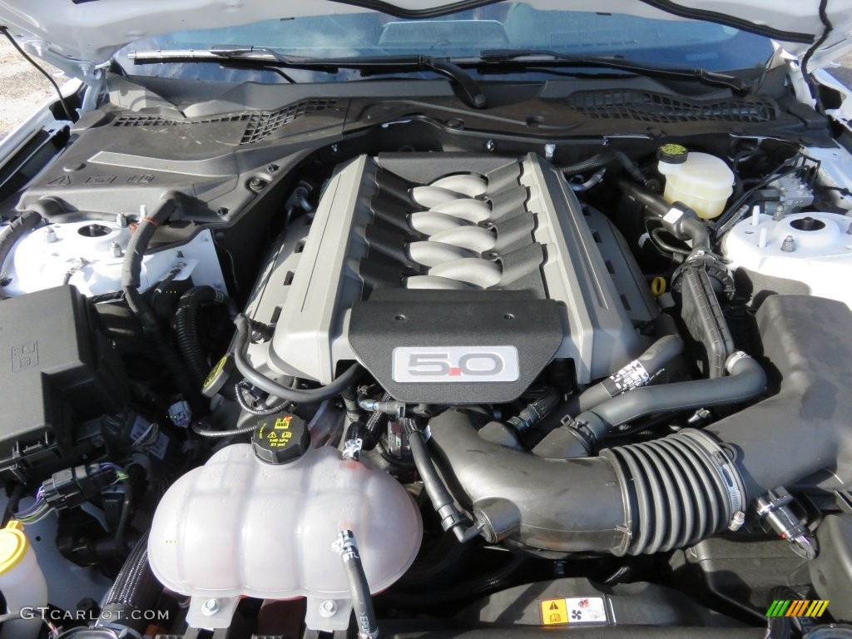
Is the coolant hose at pixel 652,403 located more distant from the camera compared to the engine at pixel 452,279?
Nope
How far is the electrical connector at pixel 78,485 located from point 96,223 in centimeters?
~40.2 cm
What's the z-distance of the coolant reservoir cap at pixel 280,438 from the camera in centimeters?
~93.9 cm
Pick the farther one: the electrical connector at pixel 78,485 or point 524,108.
Point 524,108
Judging from the image, how far is the rubber hose at pixel 593,489 from the 5.0 badge at pixel 454,363 in centimeters?
~20.2 cm
what is distance between the coolant reservoir cap at pixel 280,438 and the engine at pixel 452,279
[centimeters]
~33.0 cm
